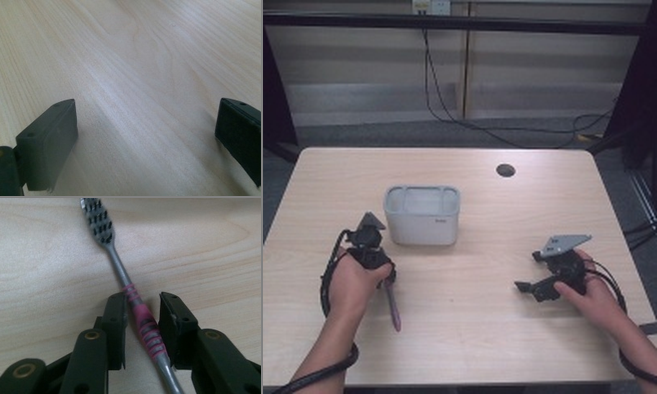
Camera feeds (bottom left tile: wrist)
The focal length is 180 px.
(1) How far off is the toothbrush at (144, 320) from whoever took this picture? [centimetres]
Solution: 9.1cm
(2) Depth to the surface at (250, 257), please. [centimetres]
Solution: 13.6cm
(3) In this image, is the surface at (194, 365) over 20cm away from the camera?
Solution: nope
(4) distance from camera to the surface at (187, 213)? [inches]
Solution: 4.7in
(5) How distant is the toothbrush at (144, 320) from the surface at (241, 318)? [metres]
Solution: 0.093m
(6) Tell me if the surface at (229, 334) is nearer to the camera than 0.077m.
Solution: nope
